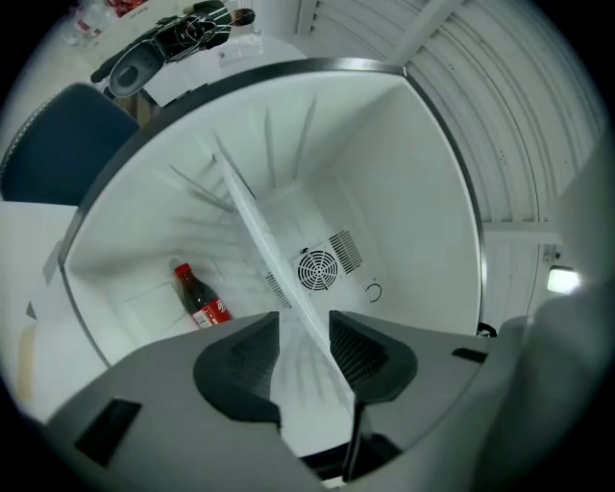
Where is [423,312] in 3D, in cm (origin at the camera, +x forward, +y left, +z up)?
(22.3, -22.9, -13.5)

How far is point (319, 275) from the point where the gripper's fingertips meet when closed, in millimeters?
164

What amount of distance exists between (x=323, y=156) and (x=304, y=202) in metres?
0.09

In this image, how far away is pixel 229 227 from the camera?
0.816ft

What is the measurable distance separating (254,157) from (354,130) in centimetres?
12.8

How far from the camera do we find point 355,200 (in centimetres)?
26.7

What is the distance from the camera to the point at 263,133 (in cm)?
9.9

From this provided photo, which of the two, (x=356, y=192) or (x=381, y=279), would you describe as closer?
(x=356, y=192)

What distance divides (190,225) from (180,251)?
9.4 cm

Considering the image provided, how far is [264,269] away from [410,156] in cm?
28.0

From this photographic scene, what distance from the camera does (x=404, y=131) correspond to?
0.375ft

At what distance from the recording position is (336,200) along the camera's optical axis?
0.28 meters

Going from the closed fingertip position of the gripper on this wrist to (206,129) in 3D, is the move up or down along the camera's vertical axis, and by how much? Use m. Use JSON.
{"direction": "up", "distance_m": 0.126}

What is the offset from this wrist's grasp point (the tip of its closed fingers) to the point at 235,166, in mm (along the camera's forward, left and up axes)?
(12, 75, 128)

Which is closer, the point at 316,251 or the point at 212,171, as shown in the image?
the point at 212,171

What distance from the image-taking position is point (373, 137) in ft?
0.49

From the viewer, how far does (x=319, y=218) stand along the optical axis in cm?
27.6

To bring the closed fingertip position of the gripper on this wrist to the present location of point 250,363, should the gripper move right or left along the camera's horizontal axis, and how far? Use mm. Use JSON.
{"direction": "left", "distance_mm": 38}

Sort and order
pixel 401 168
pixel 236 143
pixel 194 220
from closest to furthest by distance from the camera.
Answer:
pixel 236 143
pixel 401 168
pixel 194 220

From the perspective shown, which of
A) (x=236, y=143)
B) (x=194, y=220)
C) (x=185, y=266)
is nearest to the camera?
(x=236, y=143)

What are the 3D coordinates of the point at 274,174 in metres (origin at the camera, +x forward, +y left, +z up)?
(0.179, 0.042, 0.092)

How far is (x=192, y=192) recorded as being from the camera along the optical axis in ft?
0.39

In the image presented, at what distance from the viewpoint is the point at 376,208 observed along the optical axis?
227 mm

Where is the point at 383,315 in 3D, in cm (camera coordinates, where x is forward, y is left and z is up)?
(29.3, -18.0, -16.6)

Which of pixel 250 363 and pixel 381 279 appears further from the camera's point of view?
pixel 381 279

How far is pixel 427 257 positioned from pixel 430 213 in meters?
0.07

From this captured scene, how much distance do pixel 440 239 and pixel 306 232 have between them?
213 millimetres
